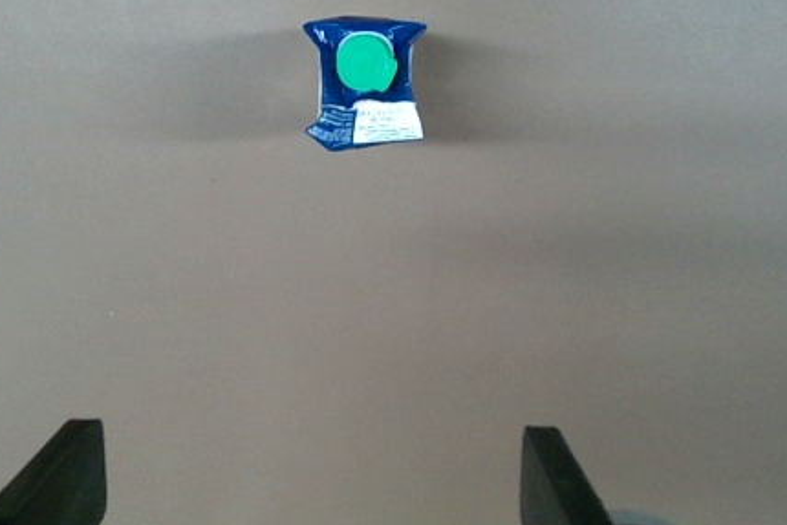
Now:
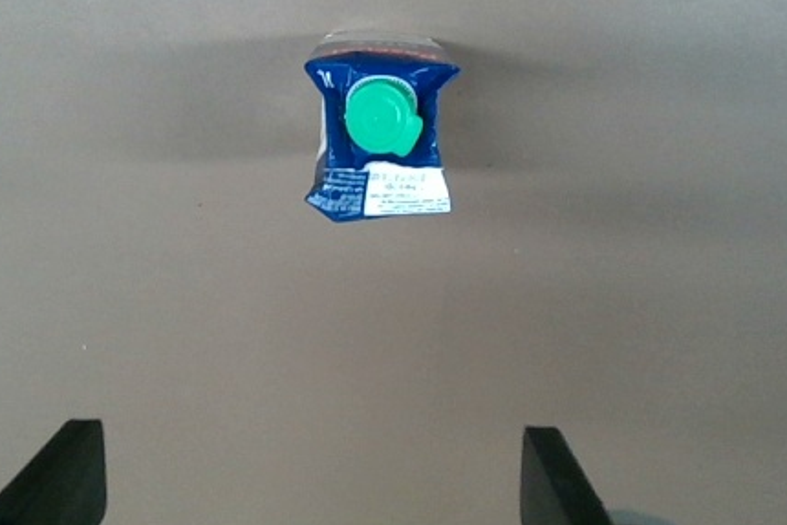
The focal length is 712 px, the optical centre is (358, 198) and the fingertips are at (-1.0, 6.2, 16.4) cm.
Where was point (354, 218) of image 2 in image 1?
[345, 147]
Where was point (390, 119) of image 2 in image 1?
[372, 63]
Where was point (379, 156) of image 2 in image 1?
[364, 95]
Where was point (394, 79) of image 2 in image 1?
[375, 34]
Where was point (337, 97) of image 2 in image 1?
[330, 51]
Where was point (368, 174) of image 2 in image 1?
[356, 112]
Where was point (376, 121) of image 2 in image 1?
[360, 66]
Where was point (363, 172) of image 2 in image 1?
[352, 111]
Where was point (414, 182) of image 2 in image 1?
[392, 114]
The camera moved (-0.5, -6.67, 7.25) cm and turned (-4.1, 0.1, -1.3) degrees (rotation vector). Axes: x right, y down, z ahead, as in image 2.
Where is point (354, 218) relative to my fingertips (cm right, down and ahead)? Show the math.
Match in image 1: (345, 147)
Lens distortion: small
Corrected for the turn = (345, 147) rotated by (4.1, -0.1, 1.3) degrees = (345, 95)
Parallax in y = 95 − 218 = -123 px
Pixels from centre = 95 − 198 = -103 px
Depth = (focal length × move down − pixels from centre × move ahead) / parallax = (712 × (-6.67) − (-103) × 7.25) / (-123) = (-4749.04 − (-746.75)) / (-123) = -4002.29 / (-123) = 32.5 cm
Right of the camera = (x − centre x) × depth / focal length = (354 − 358) × 32.5 / 712 = -0.2 cm
Down from the camera = (y − centre y) × depth / focal length = (218 − 198) × 32.5 / 712 = 0.9 cm
From the fingertips = (right, down, depth) − fingertips = (-0.2, 0.9, 32.5) − (-1.0, 6.2, 16.4) = (0.8, -5.3, 16.1) cm
Is that point where the fingertips would close? no
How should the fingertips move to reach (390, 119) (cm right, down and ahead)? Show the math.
Match in image 1: (372, 63)
Lens distortion: small
Corrected for the turn = (372, 63) rotated by (4.1, -0.1, 1.3) degrees = (375, 10)
Parallax in y = 10 − 119 = -109 px
Pixels from centre = 10 − 198 = -188 px
Depth = (focal length × move down − pixels from centre × move ahead) / parallax = (712 × (-6.67) − (-188) × 7.25) / (-109) = (-4749.04 − (-1363)) / (-109) = -3386.04 / (-109) = 31.1 cm
Right of the camera = (x − centre x) × depth / focal length = (390 − 358) × 31.1 / 712 = 1.4 cm
Down from the camera = (y − centre y) × depth / focal length = (119 − 198) × 31.1 / 712 = -3.5 cm
From the fingertips = (right, down, depth) − fingertips = (1.4, -3.5, 31.1) − (-1.0, 6.2, 16.4) = (2.4, -9.7, 14.7) cm
Is that point where the fingertips would close? no
